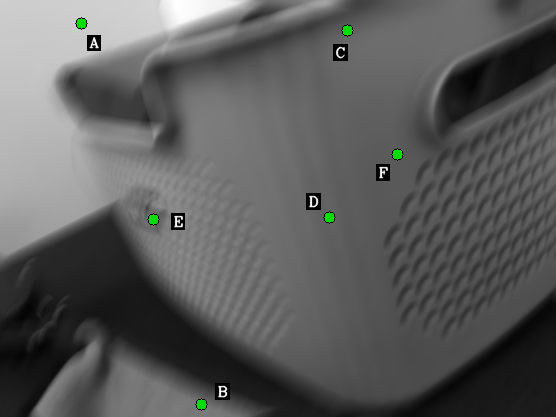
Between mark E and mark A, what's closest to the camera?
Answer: Mark E.
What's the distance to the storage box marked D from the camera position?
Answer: Approx. 20.2 cm.
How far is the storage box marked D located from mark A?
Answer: Approx. 60.7 cm.
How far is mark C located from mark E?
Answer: Approx. 19.6 cm.
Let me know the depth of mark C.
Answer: Approx. 17.4 cm.
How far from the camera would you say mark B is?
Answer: Approx. 30.1 cm.
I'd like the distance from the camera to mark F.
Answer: Approx. 20.1 cm.
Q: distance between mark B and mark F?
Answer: Approx. 18.8 cm.
